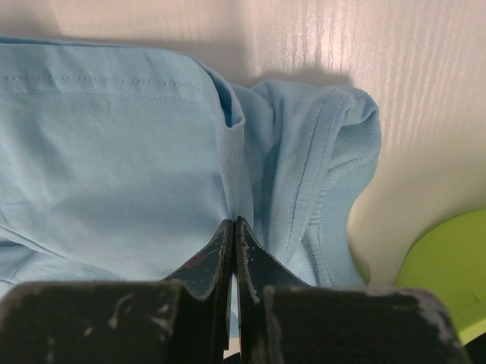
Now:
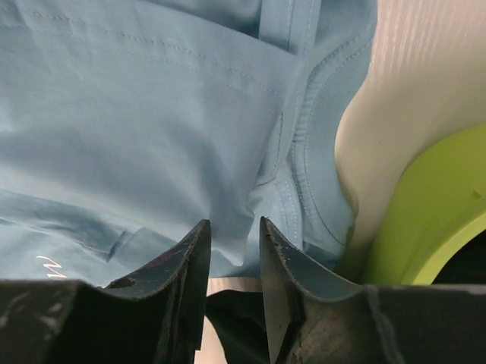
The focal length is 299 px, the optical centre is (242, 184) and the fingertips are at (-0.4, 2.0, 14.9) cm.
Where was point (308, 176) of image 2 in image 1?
[323, 251]
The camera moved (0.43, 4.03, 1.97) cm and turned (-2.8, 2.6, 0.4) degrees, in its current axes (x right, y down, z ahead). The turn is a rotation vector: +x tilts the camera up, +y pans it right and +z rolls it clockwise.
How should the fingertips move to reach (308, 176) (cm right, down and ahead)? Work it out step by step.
In image 1: (323, 251)
Lens distortion: small
Corrected for the turn = (323, 251) rotated by (2.8, -2.6, -0.4) degrees = (308, 235)
Parallax in y = 235 - 176 = 59 px
Pixels from centre = 235 - 184 = 51 px
Depth = (focal length * move down - pixels from centre * move ahead) / parallax = (299 * 4.03 - 51 * 1.97) / 59 = (1204.97 - 100.47) / 59 = 1104.5 / 59 = 18.7 cm
Right of the camera = (x - centre x) * depth / focal length = (308 - 242) * 18.7 / 299 = 4.1 cm
Down from the camera = (y - centre y) * depth / focal length = (176 - 184) * 18.7 / 299 = -0.5 cm
From the fingertips = (right, down, depth) - fingertips = (4.1, -0.5, 18.7) - (-0.4, 2.0, 14.9) = (4.5, -2.5, 3.8) cm
Between the fingers? no
